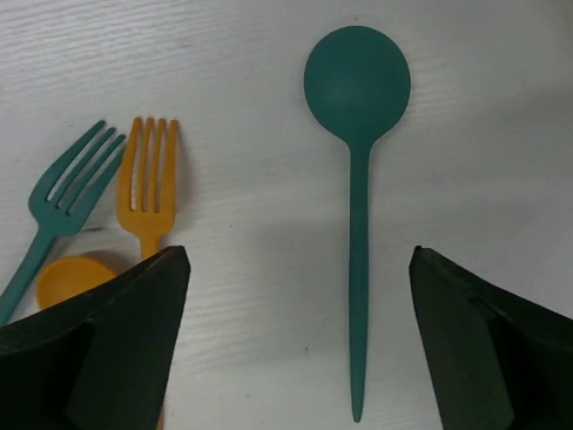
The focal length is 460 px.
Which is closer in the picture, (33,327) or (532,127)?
(33,327)

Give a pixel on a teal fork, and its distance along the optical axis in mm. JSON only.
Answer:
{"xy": [63, 206], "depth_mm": 185}

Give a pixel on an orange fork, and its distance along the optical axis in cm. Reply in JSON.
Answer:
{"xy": [149, 185], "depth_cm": 18.4}

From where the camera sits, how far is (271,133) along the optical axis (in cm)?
18.9

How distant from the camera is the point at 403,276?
8.07 inches

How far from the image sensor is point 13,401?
6.4 cm

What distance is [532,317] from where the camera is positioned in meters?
0.09

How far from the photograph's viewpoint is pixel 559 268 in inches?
8.05

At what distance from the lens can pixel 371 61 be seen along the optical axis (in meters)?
0.18

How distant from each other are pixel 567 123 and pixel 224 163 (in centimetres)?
14.4

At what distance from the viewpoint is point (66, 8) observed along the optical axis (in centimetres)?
17.6

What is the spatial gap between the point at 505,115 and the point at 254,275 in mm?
126

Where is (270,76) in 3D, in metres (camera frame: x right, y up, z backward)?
(-0.006, 0.055, -0.183)

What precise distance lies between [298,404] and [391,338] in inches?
2.12

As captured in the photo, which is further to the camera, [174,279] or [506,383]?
[174,279]

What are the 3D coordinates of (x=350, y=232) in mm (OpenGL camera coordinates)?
(27, -7, -198)

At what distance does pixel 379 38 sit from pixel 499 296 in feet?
0.38

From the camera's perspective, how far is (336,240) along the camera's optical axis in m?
0.20

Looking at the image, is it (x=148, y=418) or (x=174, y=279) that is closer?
(x=148, y=418)
